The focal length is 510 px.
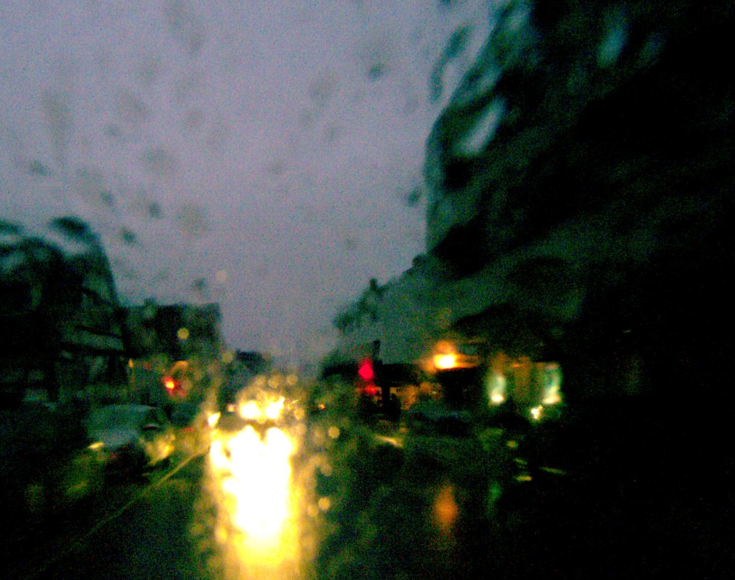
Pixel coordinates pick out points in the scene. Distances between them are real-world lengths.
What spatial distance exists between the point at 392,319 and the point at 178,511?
113ft

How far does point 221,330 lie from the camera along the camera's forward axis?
54956 millimetres

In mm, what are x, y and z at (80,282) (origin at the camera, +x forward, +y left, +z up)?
(19203, 11416, 530)

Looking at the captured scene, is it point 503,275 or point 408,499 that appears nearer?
point 408,499

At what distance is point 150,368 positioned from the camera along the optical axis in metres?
48.6

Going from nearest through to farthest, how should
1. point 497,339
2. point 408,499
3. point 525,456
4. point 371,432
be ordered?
1. point 408,499
2. point 525,456
3. point 497,339
4. point 371,432

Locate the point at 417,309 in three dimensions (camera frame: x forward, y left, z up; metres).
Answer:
(41.54, -3.55, -1.67)

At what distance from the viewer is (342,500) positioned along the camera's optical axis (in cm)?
800

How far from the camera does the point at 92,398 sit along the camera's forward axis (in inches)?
768

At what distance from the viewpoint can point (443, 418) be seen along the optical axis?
87.9ft

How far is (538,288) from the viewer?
13012 mm

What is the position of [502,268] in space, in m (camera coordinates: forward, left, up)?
(14.86, -3.33, 0.42)

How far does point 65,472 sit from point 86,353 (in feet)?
53.0

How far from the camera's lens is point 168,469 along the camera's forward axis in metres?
11.1

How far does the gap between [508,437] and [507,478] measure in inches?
211

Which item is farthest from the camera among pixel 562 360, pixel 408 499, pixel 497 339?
pixel 497 339

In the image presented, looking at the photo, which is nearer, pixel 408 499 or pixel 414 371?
pixel 408 499

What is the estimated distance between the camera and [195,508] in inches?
279

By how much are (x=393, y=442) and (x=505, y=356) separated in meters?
4.73

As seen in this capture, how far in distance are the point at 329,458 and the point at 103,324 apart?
13.7 meters

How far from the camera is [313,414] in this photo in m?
50.3

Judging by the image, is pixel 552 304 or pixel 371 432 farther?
pixel 371 432

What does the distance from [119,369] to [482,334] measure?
16762 mm
